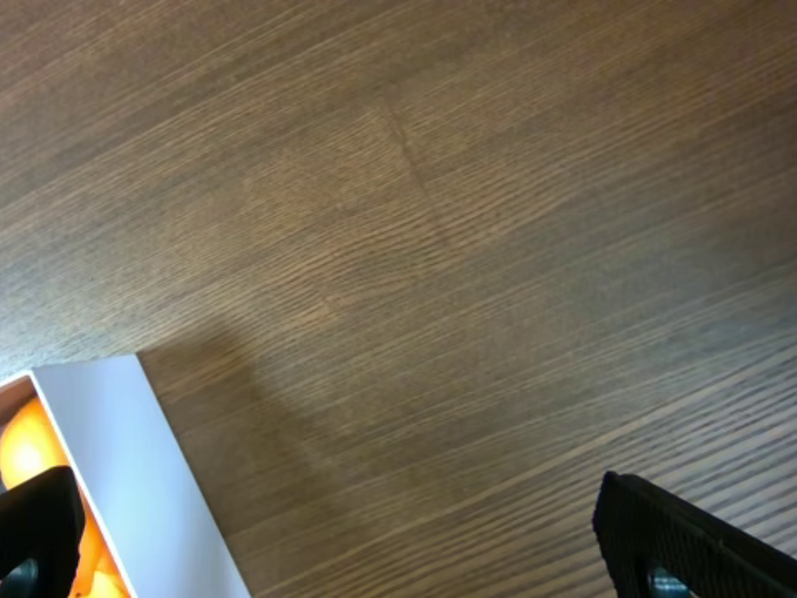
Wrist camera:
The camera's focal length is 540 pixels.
Would you need to slide right to line up with the orange toy seen at (30,454)? Reply YES or NO.
Answer:
NO
Can you tell how far the orange toy seen at (30,454) is from the camera (m)? Round it.
Answer:
0.25
